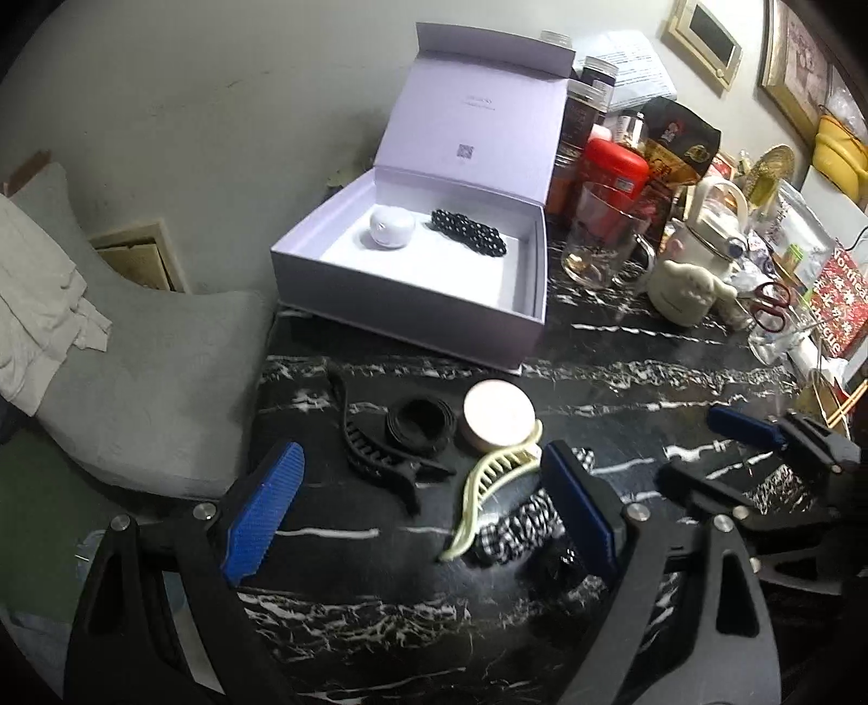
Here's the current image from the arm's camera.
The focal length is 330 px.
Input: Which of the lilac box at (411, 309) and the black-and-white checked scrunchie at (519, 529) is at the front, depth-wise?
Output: That would be the black-and-white checked scrunchie.
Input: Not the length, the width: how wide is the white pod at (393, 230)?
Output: Looks like 4.9 cm.
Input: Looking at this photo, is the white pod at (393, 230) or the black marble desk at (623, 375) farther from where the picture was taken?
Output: That would be the white pod.
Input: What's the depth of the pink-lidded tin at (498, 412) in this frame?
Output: Around 21.8 cm.
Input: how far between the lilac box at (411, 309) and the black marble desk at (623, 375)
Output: Just about 21.3 cm.
